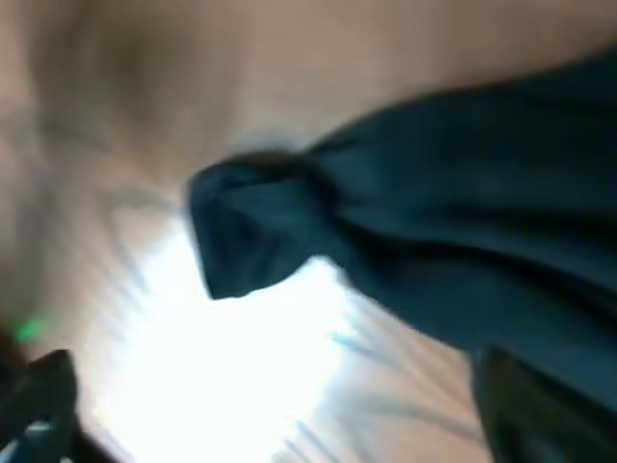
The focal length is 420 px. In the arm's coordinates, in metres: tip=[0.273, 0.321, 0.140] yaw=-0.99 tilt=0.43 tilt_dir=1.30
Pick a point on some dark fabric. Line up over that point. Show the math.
Dark fabric: pixel (490, 203)
Spot straight below the gripper: (347, 264)
Offset right in the picture ≈ 0.071 m
Offset up in the picture ≈ 0.035 m
Picture right, in the arm's axes = (cos(yaw), sin(yaw)) = (cos(-0.99), sin(-0.99)) = (0.549, -0.836)
Picture up, in the arm's axes = (-sin(yaw), cos(yaw)) = (0.836, 0.549)
Move = offset right · picture right + offset up · picture up = 0.071 · (0.549, -0.836) + 0.035 · (0.836, 0.549) = (0.068, -0.040) m
New position = tip + move = (0.273, 0.321) + (0.068, -0.040) = (0.341, 0.281) m
Length of the move = √(0.068² + (-0.040)²) = 0.079 m
Lined up to begin with (within 0.02 m)? 0.079 ≥ 0.02, so no
